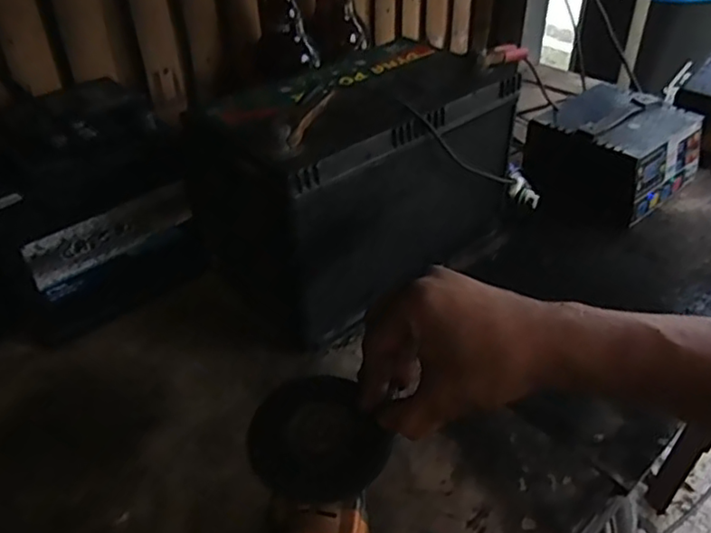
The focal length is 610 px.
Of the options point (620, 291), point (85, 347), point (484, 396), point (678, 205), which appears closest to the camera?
point (484, 396)

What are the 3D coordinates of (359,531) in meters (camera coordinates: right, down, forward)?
(0.003, 0.172, 0.397)

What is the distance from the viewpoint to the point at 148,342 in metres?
0.627

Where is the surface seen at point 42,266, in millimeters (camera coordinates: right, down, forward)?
(-294, 0, 574)

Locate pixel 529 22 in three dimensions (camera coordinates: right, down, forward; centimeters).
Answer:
(31.2, -43.9, 109.8)

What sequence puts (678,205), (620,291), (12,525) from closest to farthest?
(12,525), (620,291), (678,205)

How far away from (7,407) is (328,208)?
0.346 metres

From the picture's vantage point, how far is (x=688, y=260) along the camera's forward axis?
0.703 meters

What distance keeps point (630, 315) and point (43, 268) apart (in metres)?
0.505

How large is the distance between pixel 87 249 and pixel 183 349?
13.4cm

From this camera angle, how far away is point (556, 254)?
28.23 inches

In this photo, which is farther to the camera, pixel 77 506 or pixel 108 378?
pixel 108 378

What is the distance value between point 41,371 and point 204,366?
0.157 m

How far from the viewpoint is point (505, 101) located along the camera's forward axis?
2.026ft

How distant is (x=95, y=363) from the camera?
0.602 m

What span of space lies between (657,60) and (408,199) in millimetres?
1355

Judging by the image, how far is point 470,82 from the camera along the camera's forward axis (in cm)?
60.3

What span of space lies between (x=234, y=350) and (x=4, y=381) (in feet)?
0.712

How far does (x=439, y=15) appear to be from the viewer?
3.423ft

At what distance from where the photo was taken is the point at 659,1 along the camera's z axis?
4.935 feet

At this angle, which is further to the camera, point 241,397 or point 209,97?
point 209,97

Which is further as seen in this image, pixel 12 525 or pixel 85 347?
pixel 85 347

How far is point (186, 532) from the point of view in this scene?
0.459m
